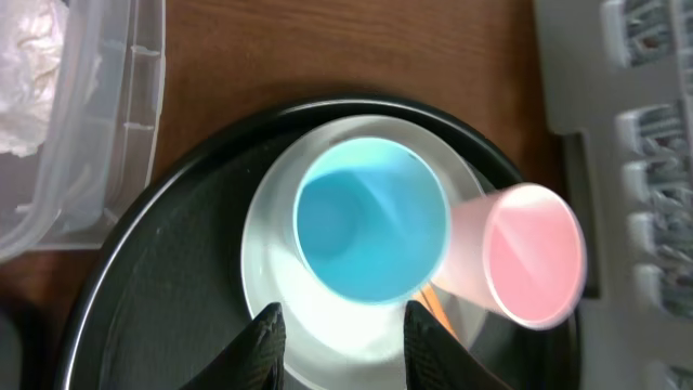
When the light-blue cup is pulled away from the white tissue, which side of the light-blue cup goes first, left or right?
right
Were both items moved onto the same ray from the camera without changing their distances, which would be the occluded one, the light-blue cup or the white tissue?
the light-blue cup
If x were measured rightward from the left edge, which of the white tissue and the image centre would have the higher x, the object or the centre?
the centre
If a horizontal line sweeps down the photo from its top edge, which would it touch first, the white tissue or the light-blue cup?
the white tissue
